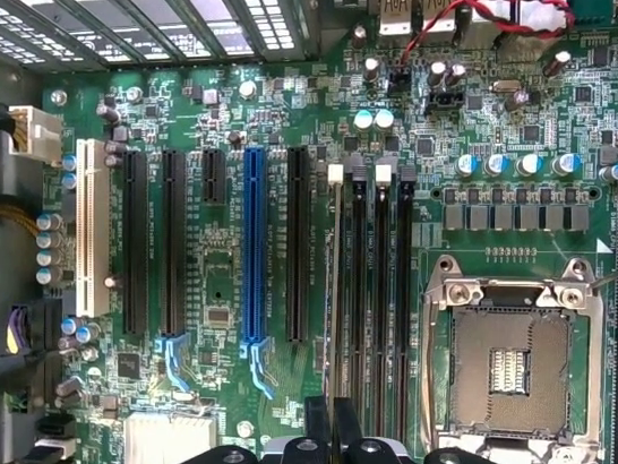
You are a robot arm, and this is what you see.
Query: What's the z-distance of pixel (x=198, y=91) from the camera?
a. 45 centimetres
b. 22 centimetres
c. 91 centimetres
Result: b.
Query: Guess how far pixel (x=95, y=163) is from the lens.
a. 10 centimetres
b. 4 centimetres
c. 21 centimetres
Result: c.
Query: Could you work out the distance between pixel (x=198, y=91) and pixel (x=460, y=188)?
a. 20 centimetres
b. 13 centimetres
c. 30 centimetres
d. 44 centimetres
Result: b.
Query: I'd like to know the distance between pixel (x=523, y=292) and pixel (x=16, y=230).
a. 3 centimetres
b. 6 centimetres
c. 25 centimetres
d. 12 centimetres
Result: c.
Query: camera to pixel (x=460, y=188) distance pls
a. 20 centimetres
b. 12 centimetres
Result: a.
